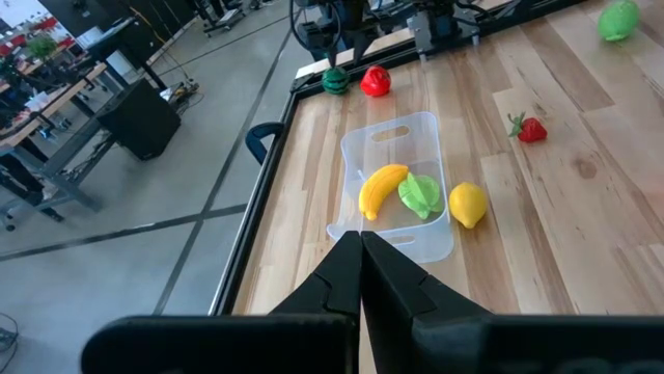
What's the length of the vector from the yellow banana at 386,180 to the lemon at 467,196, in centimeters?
The estimated distance from the lemon at 467,196 to the yellow banana at 386,180 is 11.2 cm.
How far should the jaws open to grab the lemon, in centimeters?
From the image, the width of the lemon is estimated at 4.5 cm.
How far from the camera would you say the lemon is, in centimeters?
The range from the camera to the lemon is 39.7 cm.
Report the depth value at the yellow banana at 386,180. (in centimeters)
In this image, the depth of the yellow banana at 386,180 is roughly 46.6 cm.
